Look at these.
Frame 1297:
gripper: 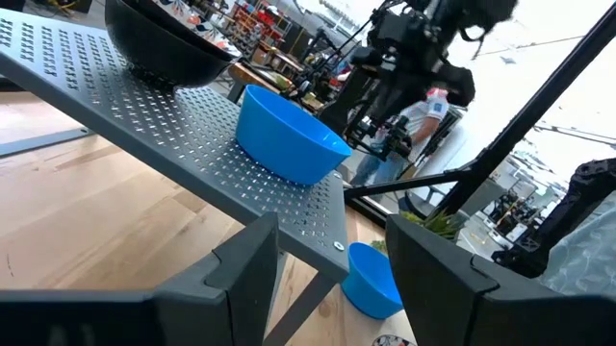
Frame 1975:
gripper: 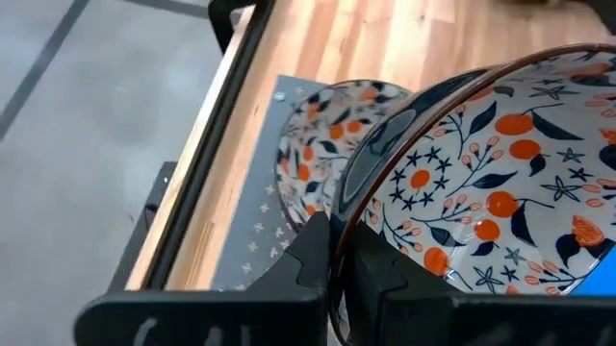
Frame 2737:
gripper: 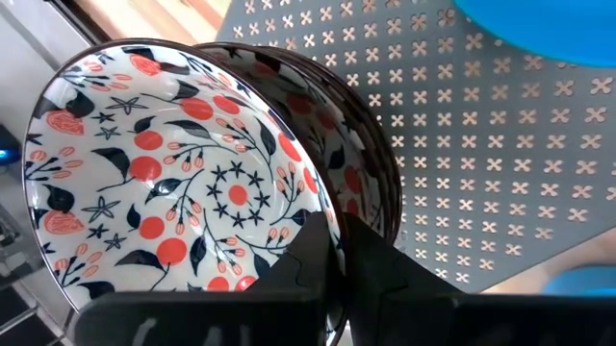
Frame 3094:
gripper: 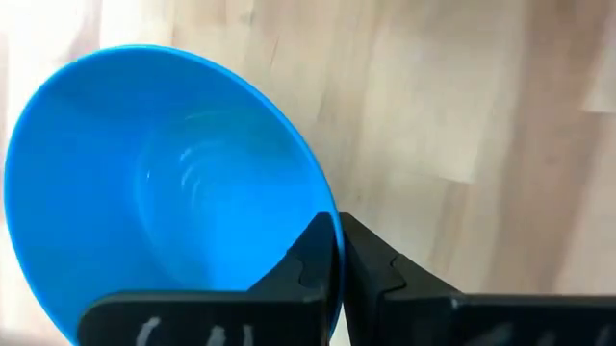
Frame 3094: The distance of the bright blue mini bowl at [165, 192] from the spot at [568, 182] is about 21 centimetres.
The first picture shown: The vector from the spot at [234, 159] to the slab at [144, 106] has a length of 8 centimetres.
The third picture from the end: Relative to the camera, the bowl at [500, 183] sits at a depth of 15 centimetres.
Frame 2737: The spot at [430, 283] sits 6 centimetres from the camera.
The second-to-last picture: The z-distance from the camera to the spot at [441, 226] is 19 centimetres.
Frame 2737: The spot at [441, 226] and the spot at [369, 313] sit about 14 centimetres from each other.
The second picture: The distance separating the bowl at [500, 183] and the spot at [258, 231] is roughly 18 centimetres.
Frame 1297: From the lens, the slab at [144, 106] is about 25 centimetres away.
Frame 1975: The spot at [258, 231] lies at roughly 26 centimetres from the camera.
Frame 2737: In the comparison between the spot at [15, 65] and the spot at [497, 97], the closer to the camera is the spot at [497, 97].
